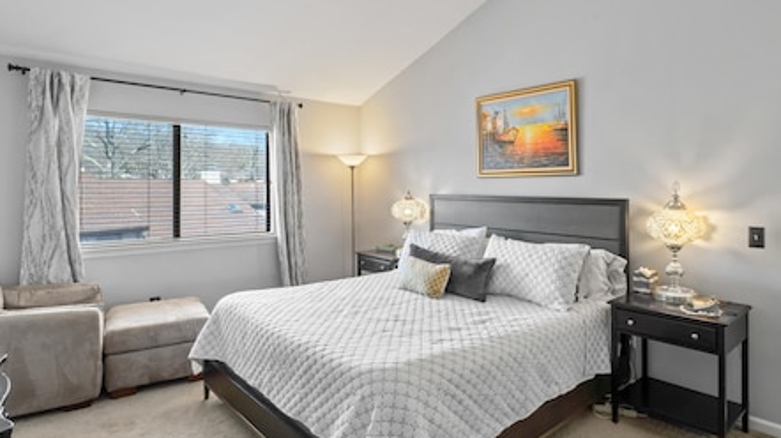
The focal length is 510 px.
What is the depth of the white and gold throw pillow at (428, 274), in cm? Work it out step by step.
Endpoints: (401, 272), (448, 281)
True size ≈ 31.8 cm
Size in pixels = √((448 − 401)² + (281 − 272)²) = 48 px
Depth = focal length × true size / size in pixels = 510 × 31.8 / 48 = 337.9 cm
